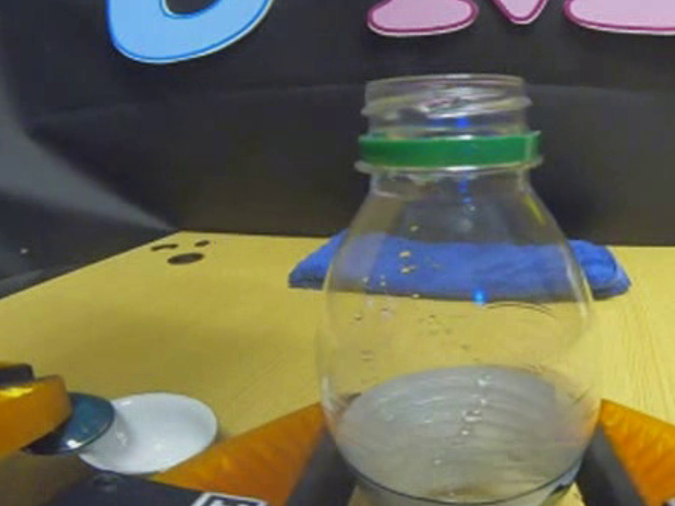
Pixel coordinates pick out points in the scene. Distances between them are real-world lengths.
dist the spot at (224, 32) to the spot at (306, 356): 565 millimeters
dist the spot at (617, 49) to the spot at (631, 125): 112 millimeters
dist the spot at (353, 8) to the spot at (424, 318): 637 millimeters
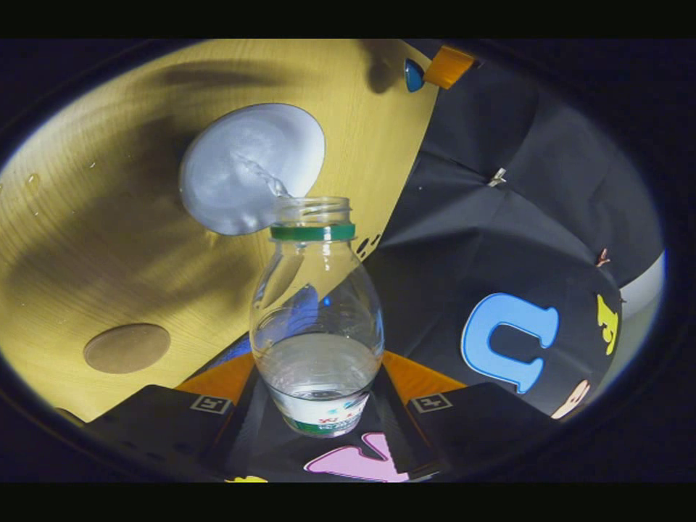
dist the spot at (292, 237) to the spot at (399, 417): 93 millimeters
dist the spot at (180, 407) to the spot at (359, 287): 94 millimeters
dist the spot at (333, 288) to the spot at (357, 388): 58 millimeters
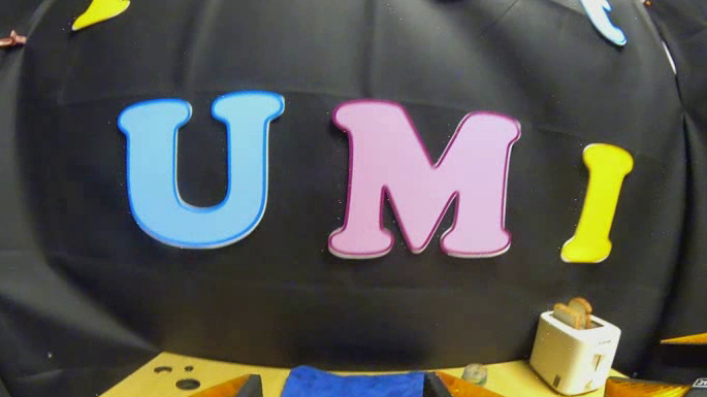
dist the spot at (203, 18) to the spot at (268, 245): 580 millimeters
dist the spot at (194, 301) to the spot at (439, 135): 615 millimeters
dist the spot at (311, 154) to the spot at (434, 277): 350 millimeters
